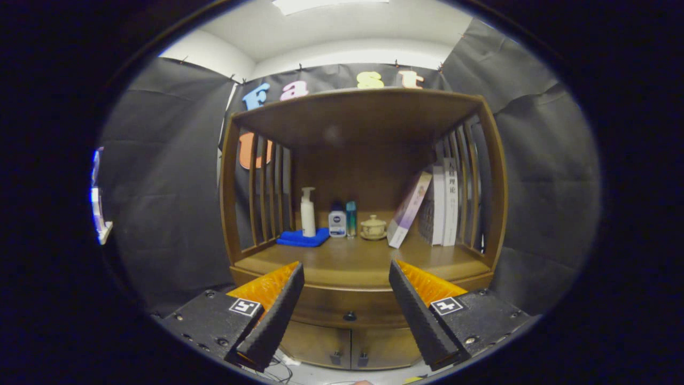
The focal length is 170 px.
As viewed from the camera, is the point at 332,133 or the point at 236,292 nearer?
the point at 236,292

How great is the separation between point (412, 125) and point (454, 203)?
0.259 meters

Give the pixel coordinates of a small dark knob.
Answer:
[349,316]

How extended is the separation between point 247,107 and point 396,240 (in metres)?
1.401

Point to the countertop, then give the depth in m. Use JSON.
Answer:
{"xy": [347, 262], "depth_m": 0.361}

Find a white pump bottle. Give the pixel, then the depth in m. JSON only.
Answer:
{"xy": [308, 213], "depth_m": 0.542}

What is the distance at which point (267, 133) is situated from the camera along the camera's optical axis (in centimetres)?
41.9

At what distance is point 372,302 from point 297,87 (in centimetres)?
140.4

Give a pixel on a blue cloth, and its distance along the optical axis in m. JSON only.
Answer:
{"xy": [301, 240], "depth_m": 0.478}

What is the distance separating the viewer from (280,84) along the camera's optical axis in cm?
100.2

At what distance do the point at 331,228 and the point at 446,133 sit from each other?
51.0cm

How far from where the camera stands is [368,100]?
0.275 meters

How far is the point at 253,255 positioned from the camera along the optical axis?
0.360 m

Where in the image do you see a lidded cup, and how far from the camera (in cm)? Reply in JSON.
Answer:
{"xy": [373, 228], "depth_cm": 51.5}

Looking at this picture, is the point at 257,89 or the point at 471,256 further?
the point at 257,89

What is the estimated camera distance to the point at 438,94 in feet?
0.730

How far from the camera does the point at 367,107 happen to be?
0.997 feet

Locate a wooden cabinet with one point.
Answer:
(497, 213)

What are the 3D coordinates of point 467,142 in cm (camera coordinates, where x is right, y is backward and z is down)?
(28.1, -30.7, -13.9)

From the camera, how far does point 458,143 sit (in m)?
0.355

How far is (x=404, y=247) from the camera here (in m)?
0.428

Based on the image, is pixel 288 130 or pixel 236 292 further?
pixel 288 130

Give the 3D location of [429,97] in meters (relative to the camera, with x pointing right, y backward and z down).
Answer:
(0.151, -0.235, -0.205)
